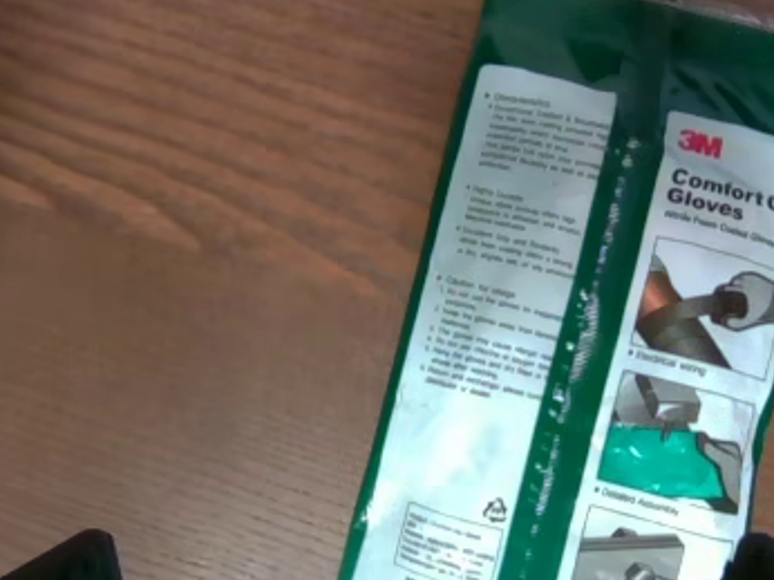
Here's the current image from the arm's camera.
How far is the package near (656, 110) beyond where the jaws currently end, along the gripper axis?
That'd be 0.193 meters.
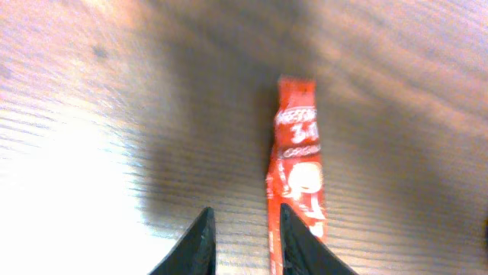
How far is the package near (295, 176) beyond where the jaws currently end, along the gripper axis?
That'd be 0.033 meters.
